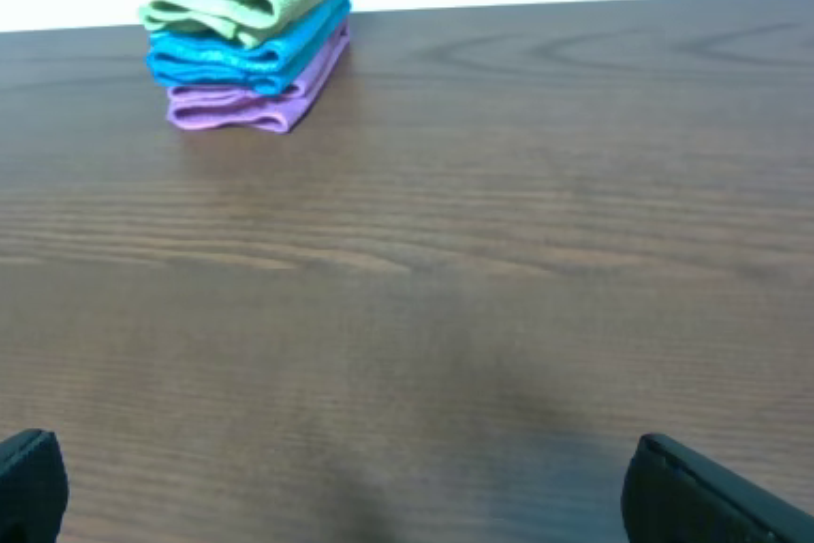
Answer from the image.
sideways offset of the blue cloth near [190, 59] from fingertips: 10.3 centimeters left
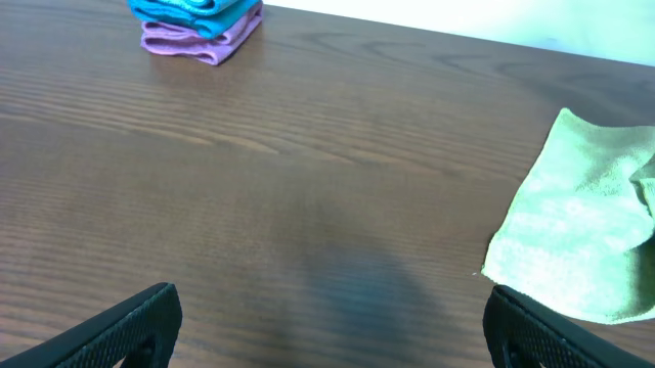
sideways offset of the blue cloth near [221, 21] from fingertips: 12.5 centimeters left
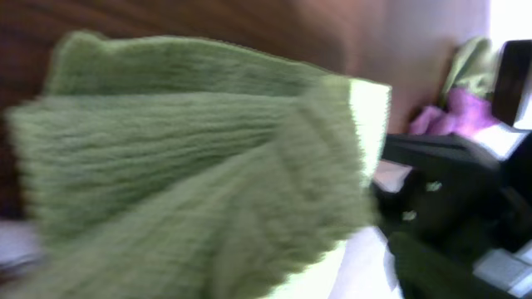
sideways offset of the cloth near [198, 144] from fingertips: 2.1 centimeters left
